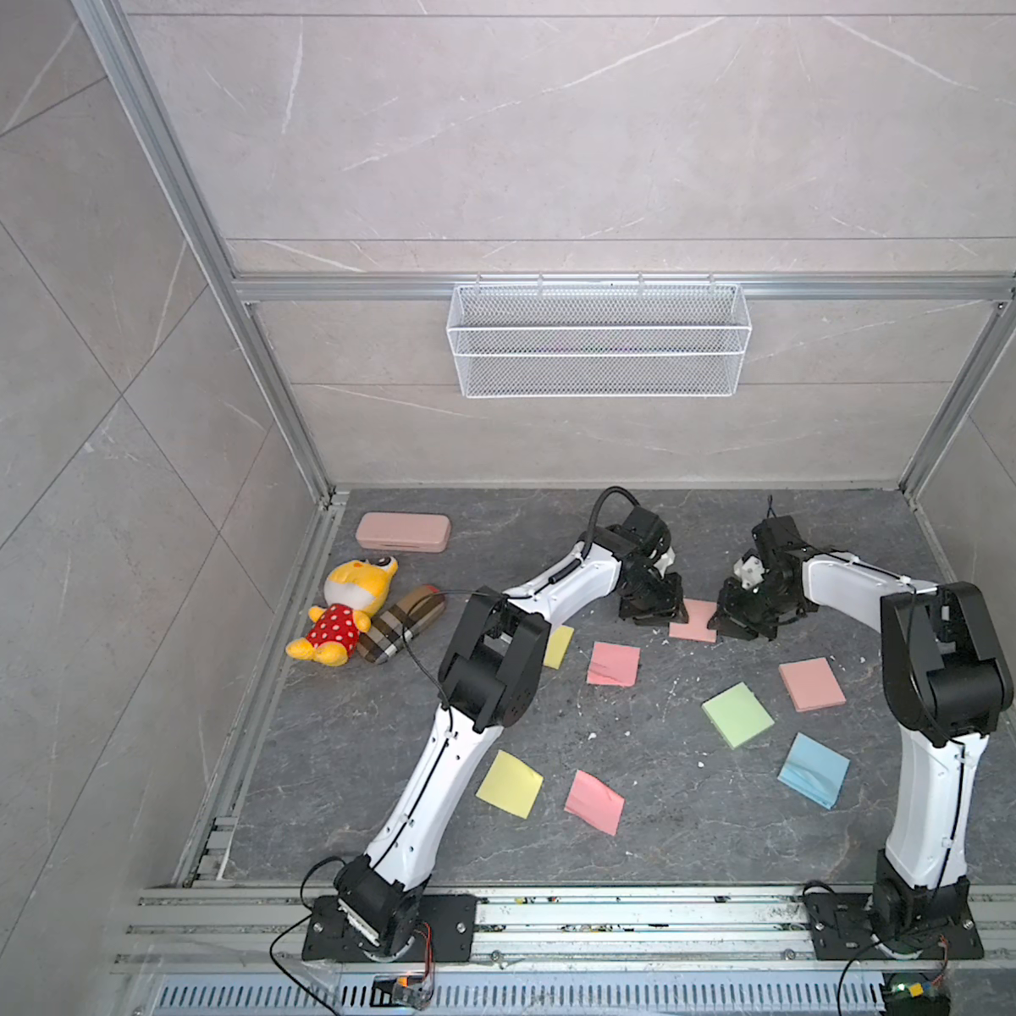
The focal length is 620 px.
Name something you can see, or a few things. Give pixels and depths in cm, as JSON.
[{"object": "pink eraser case", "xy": [425, 532], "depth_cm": 112.6}, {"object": "blue memo pad", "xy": [819, 772], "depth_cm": 86.7}]
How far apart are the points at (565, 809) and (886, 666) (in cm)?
45.6
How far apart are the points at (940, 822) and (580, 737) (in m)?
0.469
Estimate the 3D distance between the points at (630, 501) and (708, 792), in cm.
43.8
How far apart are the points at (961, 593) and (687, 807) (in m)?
0.466
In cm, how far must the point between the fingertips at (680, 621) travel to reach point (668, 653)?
5.8
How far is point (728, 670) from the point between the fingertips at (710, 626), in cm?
7.8
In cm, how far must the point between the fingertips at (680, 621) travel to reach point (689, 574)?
10.6
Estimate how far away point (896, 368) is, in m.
1.071
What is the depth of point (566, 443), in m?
1.172
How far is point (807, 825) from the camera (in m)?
0.835
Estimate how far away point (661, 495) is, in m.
1.229
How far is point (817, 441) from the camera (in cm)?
118.8
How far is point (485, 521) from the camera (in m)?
1.181
